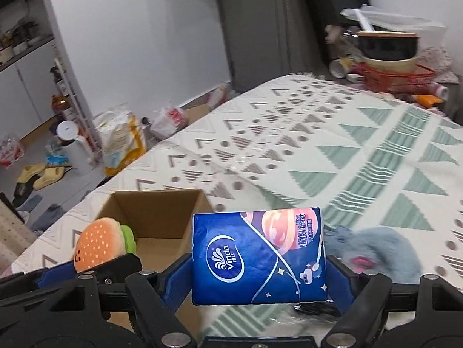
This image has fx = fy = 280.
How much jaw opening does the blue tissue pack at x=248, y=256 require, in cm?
Best guess: 4.3 cm.
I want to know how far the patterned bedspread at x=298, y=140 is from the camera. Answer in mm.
About 539 mm.
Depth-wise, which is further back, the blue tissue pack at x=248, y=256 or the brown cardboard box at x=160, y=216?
the brown cardboard box
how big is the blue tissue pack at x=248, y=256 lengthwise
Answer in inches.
I make the blue tissue pack at x=248, y=256 about 2.4 in.
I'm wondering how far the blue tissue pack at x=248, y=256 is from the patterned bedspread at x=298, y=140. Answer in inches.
I'd say 17.3 in.
